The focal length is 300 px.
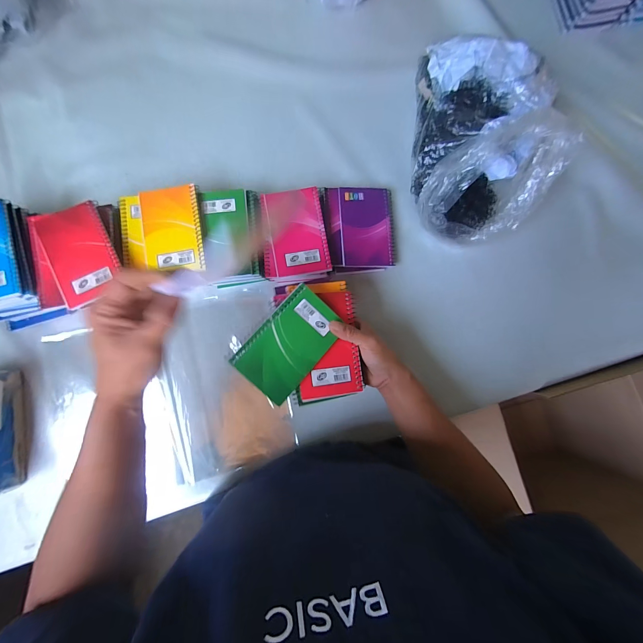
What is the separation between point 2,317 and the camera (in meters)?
0.429

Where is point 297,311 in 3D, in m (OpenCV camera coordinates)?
(-0.029, -0.012, 0.366)

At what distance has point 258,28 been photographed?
0.523 metres

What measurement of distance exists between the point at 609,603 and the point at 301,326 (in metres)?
0.318

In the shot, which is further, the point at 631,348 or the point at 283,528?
the point at 631,348

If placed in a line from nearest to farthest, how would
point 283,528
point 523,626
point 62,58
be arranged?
point 523,626, point 283,528, point 62,58

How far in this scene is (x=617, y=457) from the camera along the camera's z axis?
2.185 feet

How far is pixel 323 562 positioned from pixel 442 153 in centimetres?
50.6

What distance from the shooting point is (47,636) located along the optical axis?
0.209 meters

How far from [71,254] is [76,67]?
359 millimetres

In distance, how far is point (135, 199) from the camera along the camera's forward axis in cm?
43.9

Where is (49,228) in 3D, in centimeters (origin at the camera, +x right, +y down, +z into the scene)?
(-36.3, -12.4, 40.1)

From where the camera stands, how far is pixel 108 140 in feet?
1.627

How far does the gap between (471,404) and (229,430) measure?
0.374 m

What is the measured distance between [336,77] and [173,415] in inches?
24.24

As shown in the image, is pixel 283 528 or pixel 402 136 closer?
pixel 283 528

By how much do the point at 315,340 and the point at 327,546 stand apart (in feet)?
0.678

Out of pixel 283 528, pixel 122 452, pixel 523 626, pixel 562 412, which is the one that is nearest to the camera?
pixel 523 626

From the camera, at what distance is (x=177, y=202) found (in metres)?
0.427

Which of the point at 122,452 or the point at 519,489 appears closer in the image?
the point at 122,452

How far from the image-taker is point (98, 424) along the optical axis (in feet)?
0.853

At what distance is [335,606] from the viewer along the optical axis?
18.5cm

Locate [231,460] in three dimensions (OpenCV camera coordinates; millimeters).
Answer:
(-133, 205, 441)
